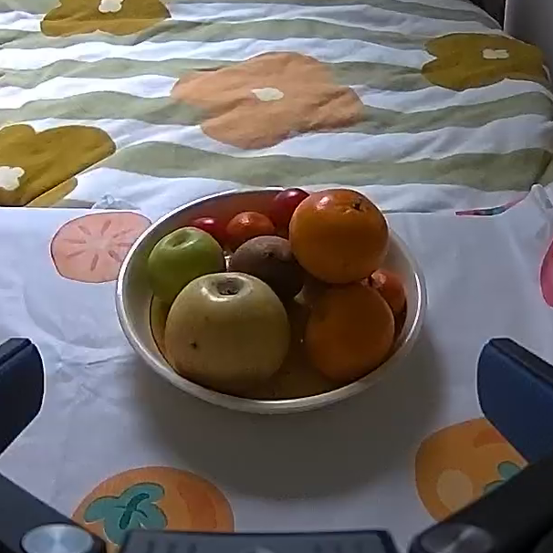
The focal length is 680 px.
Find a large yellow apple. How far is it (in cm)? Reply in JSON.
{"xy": [225, 331], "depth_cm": 37.0}
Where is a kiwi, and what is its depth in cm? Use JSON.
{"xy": [266, 260], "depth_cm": 40.9}
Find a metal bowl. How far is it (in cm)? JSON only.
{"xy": [406, 327], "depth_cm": 40.6}
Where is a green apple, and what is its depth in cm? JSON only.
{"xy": [184, 260], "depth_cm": 42.9}
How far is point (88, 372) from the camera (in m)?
0.413
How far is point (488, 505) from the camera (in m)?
0.063
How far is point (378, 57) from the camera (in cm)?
115.0
